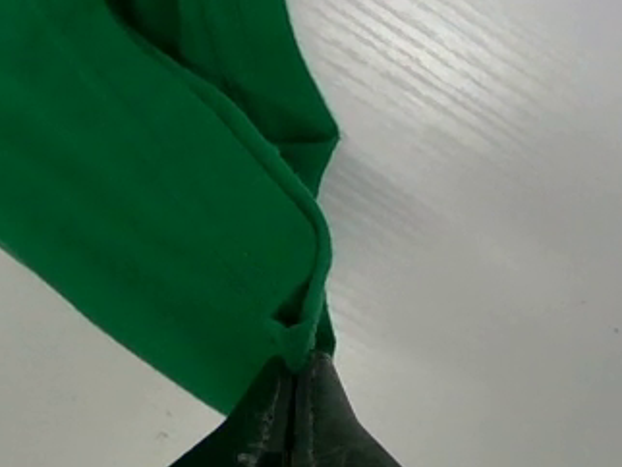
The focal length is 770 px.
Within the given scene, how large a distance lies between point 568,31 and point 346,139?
8.3 cm

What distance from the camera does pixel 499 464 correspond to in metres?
0.308

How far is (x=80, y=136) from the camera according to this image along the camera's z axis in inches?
9.35

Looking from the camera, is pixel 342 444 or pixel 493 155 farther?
pixel 493 155

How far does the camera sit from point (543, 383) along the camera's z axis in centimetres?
29.8

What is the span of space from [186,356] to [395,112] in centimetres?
10.8

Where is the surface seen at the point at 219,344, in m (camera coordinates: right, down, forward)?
(-0.029, 0.035, 0.238)

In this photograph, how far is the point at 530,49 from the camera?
25.9 cm

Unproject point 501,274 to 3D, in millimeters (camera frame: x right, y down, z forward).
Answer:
(71, 16, 283)

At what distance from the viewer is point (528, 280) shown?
284 millimetres

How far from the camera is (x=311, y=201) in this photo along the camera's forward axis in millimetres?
245

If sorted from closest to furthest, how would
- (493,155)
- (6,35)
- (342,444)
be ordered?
(342,444)
(6,35)
(493,155)

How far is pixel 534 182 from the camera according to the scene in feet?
0.896

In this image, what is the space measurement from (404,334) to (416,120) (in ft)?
0.265

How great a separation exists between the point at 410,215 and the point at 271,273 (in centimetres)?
6.4

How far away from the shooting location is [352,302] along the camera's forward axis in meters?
0.284

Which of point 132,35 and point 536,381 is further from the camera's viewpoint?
point 536,381

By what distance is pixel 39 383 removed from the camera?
0.288 meters

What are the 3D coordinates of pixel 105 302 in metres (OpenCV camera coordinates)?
(-0.066, 0.022, 0.247)

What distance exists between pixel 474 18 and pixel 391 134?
0.153ft

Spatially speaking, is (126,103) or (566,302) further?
(566,302)

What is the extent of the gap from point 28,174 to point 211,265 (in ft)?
0.208

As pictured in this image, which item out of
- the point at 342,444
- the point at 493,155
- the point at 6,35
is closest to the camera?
the point at 342,444
